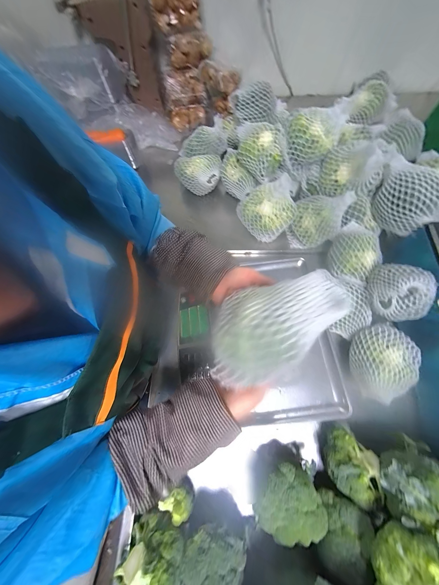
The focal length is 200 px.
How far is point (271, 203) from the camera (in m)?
0.50
